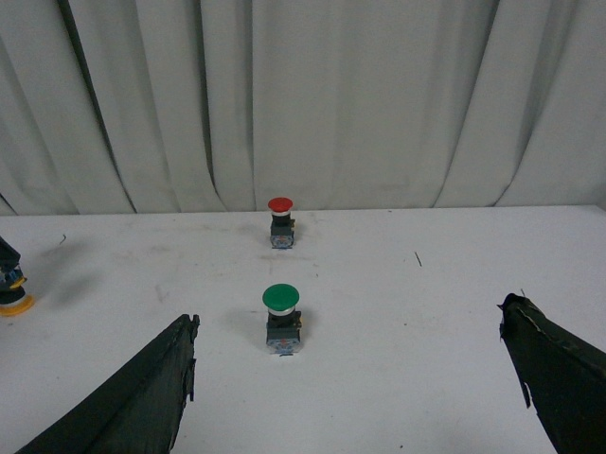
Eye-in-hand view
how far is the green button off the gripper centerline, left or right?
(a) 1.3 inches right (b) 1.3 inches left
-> b
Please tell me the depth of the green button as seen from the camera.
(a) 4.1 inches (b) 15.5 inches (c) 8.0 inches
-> b
